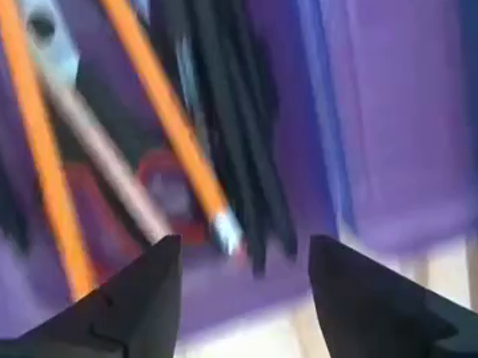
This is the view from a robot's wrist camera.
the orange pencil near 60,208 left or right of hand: left
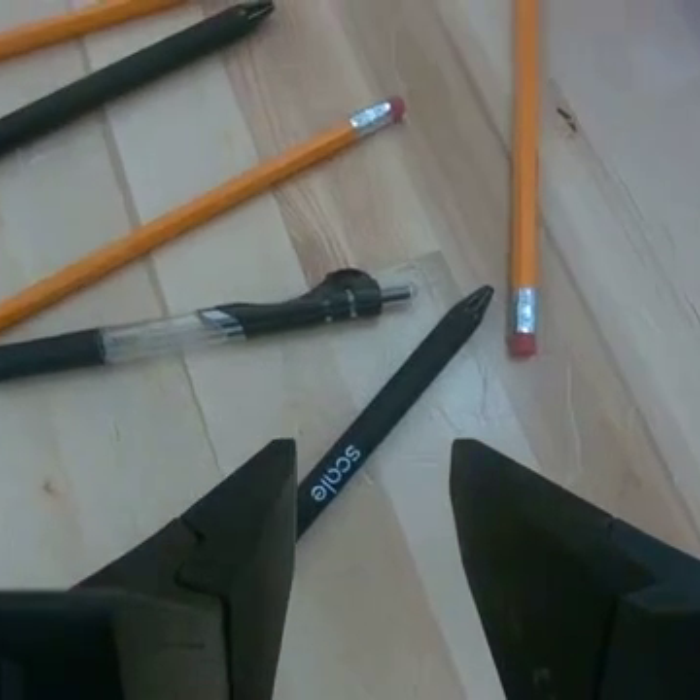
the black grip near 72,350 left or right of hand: left
